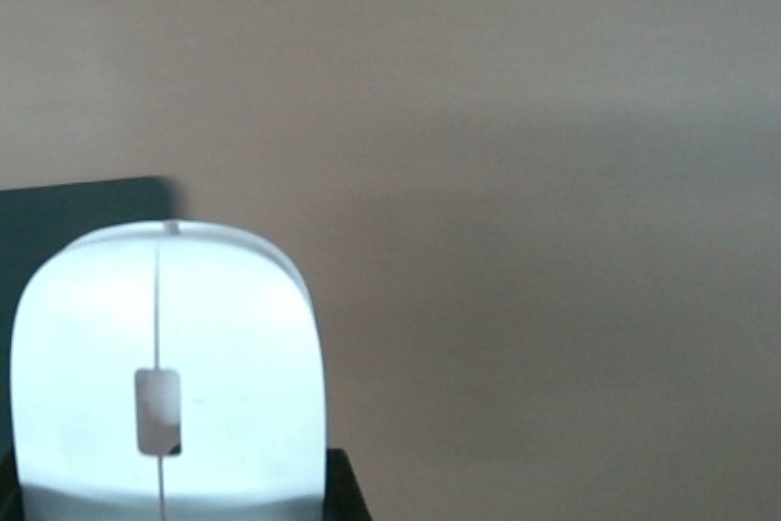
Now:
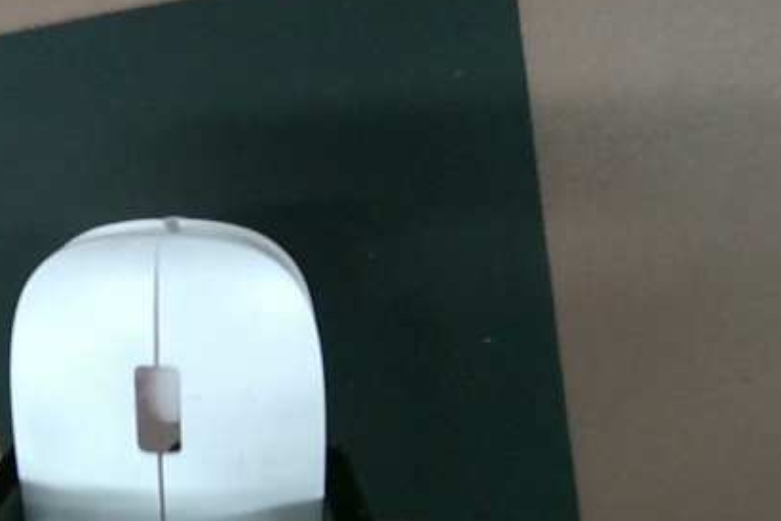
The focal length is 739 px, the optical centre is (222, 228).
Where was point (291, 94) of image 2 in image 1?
[47, 249]
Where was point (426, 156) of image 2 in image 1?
hidden
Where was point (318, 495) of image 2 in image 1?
moved
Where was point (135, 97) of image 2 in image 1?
out of view
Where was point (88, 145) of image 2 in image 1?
out of view
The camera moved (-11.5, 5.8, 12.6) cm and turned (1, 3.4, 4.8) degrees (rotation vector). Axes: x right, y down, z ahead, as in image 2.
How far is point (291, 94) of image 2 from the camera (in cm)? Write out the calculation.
In image 1: (47, 249)
Lens distortion: small
Without the rotation = (47, 249) rotated by (-1, -3.4, -4.8) degrees = (3, 279)
Disparity in x = 3 - 291 = -288 px
Pixels from centre = 3 - 222 = -219 px
Depth = (focal length · move right - pixels from centre · move ahead) / disparity = (739 · (-11.5) - (-219) · 12.6) / (-288) = (-8498.5 - (-2759.4)) / (-288) = -5739.1 / (-288) = 19.9 cm
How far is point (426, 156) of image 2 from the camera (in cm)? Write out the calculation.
In image 1: hidden, so can't triangulate
Depth ≈ 20.1 cm
